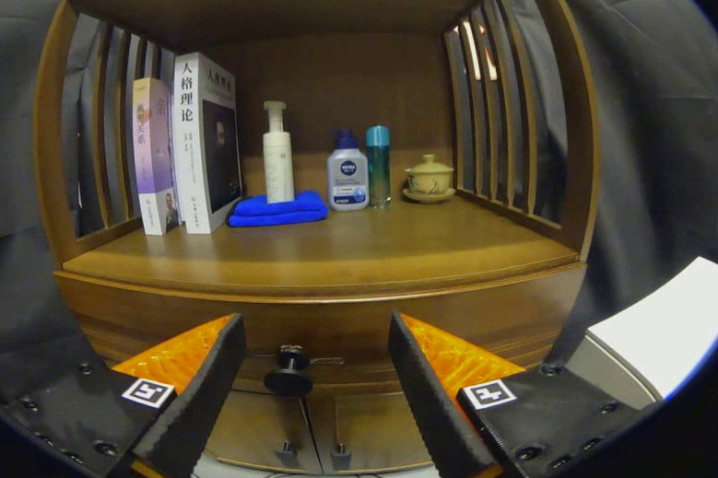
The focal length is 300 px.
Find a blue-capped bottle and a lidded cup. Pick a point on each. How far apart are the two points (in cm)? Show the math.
Blue-capped bottle: pixel (347, 173), depth: about 43.9 cm
Lidded cup: pixel (429, 178), depth: about 44.0 cm
Difference across the image: about 12.8 cm
Depth difference = 44.0 - 43.9 = 0.1 cm
Straight-line distance = sqrt(difference across the image^2 + depth difference^2) = sqrt(12.8^2 + 0.1^2) = 12.8 cm
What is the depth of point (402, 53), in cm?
48.5
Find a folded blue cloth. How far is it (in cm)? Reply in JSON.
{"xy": [278, 209], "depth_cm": 40.2}
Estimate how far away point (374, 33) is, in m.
0.481
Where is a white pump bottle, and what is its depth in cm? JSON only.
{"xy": [278, 157], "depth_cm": 45.4}
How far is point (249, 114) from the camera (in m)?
0.530
